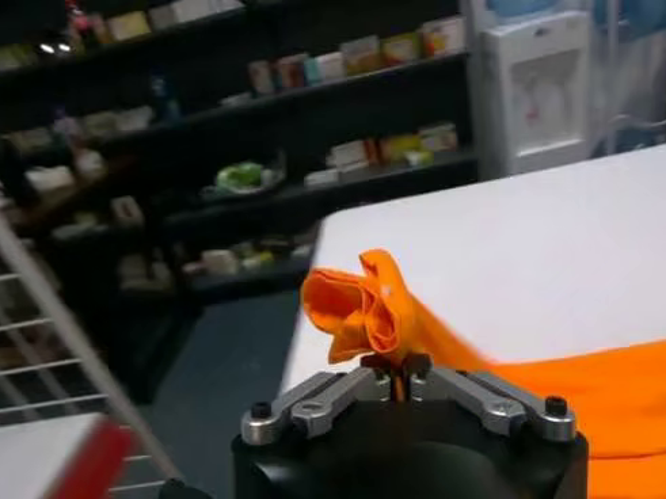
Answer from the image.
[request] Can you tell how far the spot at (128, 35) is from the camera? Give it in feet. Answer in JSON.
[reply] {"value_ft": 5.6}
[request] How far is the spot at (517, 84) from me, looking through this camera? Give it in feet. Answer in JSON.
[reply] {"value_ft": 4.9}
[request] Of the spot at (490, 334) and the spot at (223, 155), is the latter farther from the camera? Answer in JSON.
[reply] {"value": true}
